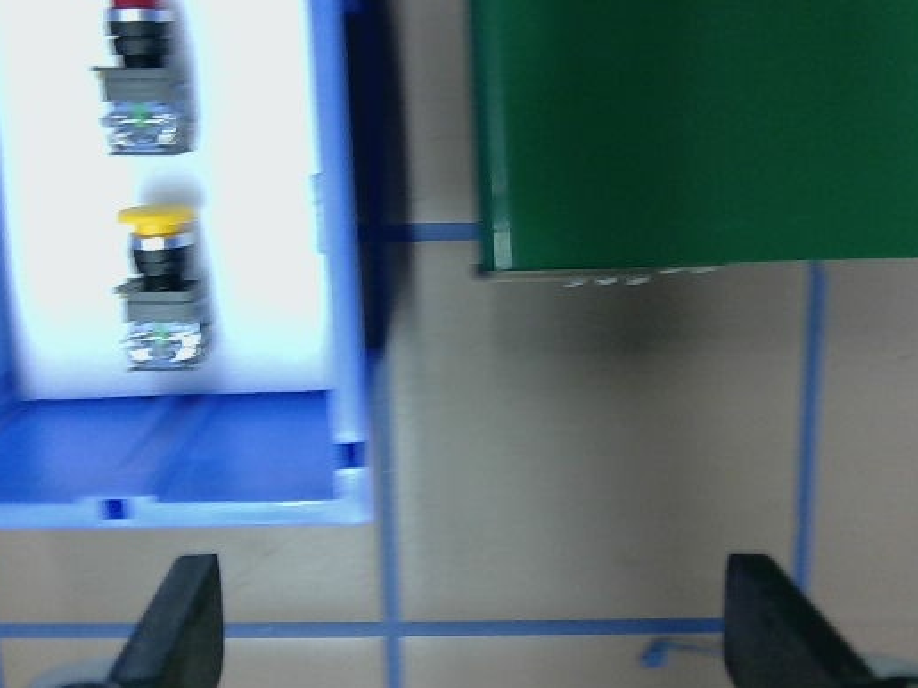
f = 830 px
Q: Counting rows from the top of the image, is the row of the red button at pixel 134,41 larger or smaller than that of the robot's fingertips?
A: Smaller
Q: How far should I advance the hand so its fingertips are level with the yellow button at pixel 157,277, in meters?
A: 0.250 m
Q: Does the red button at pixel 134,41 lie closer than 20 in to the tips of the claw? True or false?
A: True
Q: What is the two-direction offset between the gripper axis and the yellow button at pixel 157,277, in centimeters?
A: Left: 14.2 cm, then up: 2.8 cm
